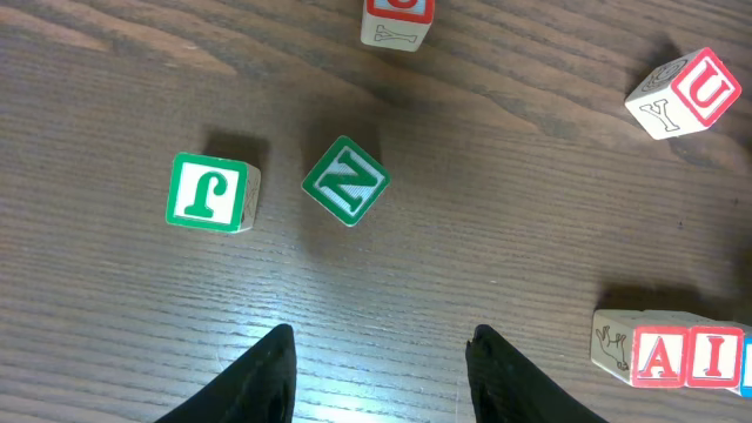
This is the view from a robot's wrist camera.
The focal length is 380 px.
For an observer opposite the camera and looking at it, does the green block at x=346, y=182 appear to the right of the red-edged block at x=717, y=341?
Yes

A speaker who always confuses left and right asks for 'the right one' of the green block at x=346, y=182 and the red-edged block at x=717, y=341 in this picture. Which do they actually want, the green block at x=346, y=182 or the red-edged block at x=717, y=341?
The green block

